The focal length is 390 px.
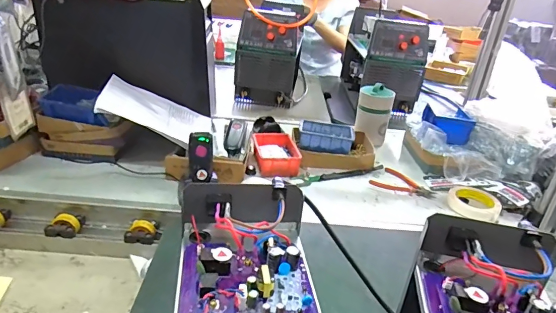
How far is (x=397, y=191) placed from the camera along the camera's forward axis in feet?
2.963

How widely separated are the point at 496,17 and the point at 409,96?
360 mm

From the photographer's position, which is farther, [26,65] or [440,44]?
[440,44]

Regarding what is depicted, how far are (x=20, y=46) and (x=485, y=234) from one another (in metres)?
1.198

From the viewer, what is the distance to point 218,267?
1.413ft

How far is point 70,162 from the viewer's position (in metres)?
0.905

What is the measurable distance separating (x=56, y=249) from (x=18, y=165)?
0.243 metres

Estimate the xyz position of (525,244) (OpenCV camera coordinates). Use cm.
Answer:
(29.2, 10.3, 46.1)

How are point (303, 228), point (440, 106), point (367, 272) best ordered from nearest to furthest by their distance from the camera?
1. point (367, 272)
2. point (303, 228)
3. point (440, 106)

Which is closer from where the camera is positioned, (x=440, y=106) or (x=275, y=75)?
(x=275, y=75)

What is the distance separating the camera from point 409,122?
1.123 m

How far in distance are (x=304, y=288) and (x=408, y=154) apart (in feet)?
2.668

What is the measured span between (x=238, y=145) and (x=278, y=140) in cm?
12.3

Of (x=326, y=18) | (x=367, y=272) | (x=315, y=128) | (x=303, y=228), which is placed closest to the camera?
(x=367, y=272)

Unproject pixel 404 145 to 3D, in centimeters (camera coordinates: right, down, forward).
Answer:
(37.3, -3.2, 115.1)

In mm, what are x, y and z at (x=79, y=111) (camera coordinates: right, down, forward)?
(-453, -103, 891)

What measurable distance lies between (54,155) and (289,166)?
0.550 metres

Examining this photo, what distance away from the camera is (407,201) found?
869 millimetres

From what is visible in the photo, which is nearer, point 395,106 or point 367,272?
point 367,272

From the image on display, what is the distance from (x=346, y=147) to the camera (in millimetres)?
1001

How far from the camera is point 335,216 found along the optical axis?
79.1cm

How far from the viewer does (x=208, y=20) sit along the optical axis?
3.432 feet

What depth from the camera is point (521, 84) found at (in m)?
1.194
